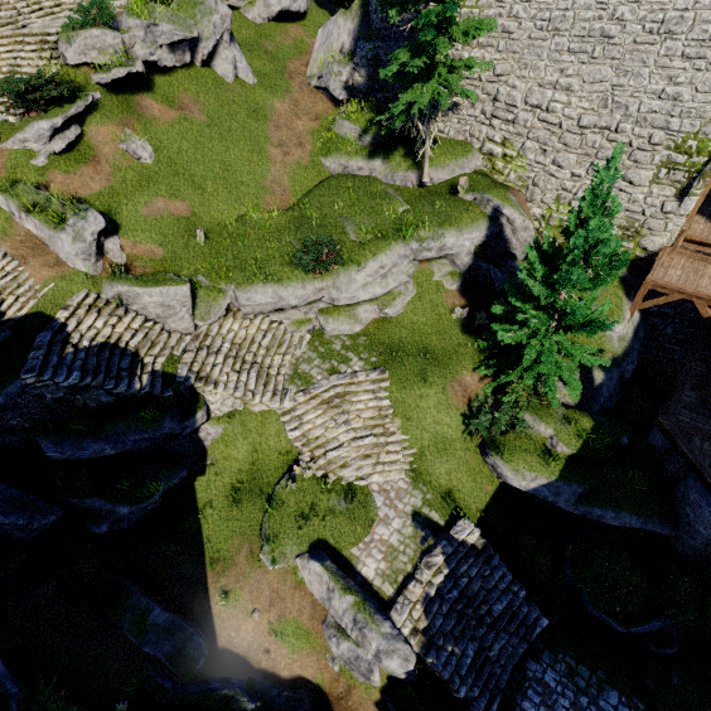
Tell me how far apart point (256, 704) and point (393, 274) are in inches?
573

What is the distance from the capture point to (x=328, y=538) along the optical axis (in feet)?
42.5

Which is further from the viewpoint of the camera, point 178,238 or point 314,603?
point 178,238

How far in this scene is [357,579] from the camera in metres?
12.3

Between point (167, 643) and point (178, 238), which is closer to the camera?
point (167, 643)

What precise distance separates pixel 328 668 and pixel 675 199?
20.7 metres

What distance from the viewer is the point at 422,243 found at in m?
15.7

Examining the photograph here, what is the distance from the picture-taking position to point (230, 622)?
12.8 m

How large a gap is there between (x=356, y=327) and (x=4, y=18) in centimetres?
2024

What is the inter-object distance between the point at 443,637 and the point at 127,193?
748 inches

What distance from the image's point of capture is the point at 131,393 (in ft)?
41.6

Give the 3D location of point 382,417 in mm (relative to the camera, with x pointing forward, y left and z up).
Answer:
(14790, -976, -2309)

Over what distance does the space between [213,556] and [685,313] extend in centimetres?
2097

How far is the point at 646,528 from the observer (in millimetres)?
13333

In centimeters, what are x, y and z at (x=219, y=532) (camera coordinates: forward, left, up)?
(1378, 476, -622)

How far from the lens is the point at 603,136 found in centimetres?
1600

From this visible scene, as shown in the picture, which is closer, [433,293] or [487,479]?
[487,479]

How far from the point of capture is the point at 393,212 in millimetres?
16668

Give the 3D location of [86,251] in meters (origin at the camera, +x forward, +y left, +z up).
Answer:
(13.80, 9.36, 3.60)

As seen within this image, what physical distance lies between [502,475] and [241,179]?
16.3m

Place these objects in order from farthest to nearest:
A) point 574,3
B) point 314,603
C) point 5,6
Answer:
point 5,6 > point 574,3 > point 314,603

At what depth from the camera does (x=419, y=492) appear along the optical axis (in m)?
14.0

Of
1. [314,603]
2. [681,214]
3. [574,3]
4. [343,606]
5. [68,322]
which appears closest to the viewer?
[343,606]
